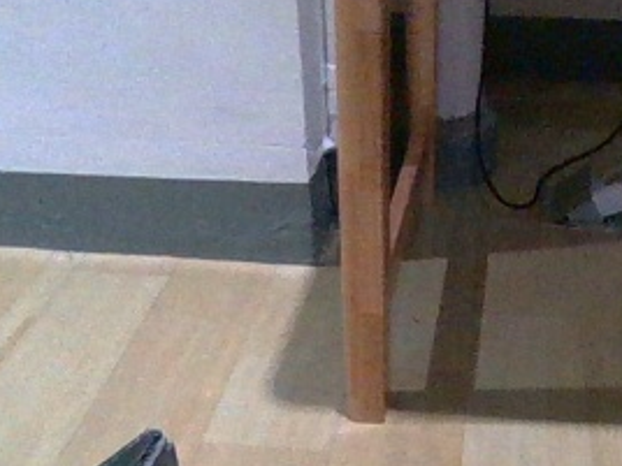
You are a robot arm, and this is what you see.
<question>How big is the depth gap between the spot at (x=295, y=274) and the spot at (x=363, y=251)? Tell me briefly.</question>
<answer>My estimate is 32.8 cm.</answer>
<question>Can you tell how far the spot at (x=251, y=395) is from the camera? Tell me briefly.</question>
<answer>I'd estimate 92.4 cm.</answer>
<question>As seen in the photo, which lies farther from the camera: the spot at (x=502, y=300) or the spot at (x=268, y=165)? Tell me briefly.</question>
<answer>The farther one is the spot at (x=268, y=165).</answer>
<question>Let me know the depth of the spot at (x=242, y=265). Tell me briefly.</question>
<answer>Approximately 115.3 cm.</answer>
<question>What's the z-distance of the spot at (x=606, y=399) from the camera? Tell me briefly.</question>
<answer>The camera is 87.7 cm from the spot at (x=606, y=399).</answer>
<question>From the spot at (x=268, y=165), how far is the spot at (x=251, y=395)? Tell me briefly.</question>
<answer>~36.9 cm</answer>
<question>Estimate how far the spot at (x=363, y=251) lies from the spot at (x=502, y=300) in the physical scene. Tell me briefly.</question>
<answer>The distance is about 30.6 cm.</answer>
